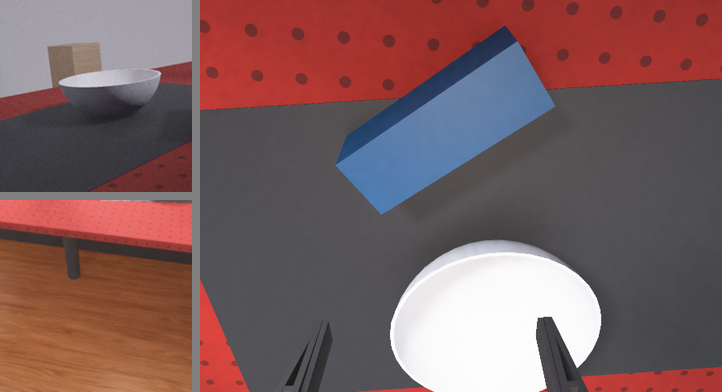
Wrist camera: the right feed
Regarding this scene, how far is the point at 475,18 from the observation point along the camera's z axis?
326 millimetres

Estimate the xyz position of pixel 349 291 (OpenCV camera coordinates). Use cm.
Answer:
(-11.3, 9.6, 45.1)

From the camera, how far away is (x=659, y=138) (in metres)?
0.386

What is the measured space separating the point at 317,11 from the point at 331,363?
37.2 cm

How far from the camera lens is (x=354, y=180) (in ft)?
1.075

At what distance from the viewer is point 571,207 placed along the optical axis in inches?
16.38

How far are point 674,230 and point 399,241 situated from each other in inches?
10.35

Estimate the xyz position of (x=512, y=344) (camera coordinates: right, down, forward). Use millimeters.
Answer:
(54, 154, 472)

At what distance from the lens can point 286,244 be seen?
0.416 meters

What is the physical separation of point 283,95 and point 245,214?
0.120 meters

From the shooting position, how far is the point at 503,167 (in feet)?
1.280

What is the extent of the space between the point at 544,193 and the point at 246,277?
0.297 m

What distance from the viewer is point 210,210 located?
0.392 metres

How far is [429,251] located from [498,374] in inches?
5.90

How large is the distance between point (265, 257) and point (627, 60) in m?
0.360

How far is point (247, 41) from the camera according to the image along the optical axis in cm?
32.3

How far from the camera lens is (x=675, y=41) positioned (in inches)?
13.58

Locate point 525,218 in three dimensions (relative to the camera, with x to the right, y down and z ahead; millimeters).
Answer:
(60, 21, 419)
